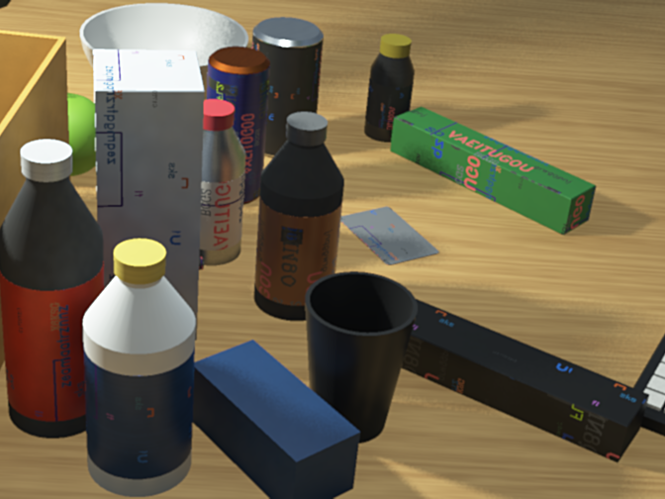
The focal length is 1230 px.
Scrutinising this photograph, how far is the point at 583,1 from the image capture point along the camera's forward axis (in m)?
1.644

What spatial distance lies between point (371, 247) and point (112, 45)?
0.419 meters

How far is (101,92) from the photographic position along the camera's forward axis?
808 millimetres

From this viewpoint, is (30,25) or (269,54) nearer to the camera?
(269,54)

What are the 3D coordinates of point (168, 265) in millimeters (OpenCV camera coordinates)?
(-118, 12, 888)

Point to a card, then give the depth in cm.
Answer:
[388, 236], 108.0 cm

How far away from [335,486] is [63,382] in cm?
18.8

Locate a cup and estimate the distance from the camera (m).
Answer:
(354, 357), 0.792 m

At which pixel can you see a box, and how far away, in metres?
[493,169], 1.137 metres

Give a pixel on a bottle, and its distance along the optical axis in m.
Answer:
(389, 86), 1.205 m

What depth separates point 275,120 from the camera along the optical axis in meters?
1.162

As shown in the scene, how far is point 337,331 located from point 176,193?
0.533ft

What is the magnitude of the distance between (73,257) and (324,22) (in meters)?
0.809

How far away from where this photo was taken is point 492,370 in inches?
34.36

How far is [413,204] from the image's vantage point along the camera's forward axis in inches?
44.64

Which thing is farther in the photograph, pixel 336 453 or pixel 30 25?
pixel 30 25

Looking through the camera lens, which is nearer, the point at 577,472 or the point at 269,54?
the point at 577,472

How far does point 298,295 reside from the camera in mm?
947

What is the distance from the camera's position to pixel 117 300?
2.383ft

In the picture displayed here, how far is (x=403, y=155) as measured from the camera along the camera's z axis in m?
1.210

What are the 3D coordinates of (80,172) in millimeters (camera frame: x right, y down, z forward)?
(-226, -69, 1108)
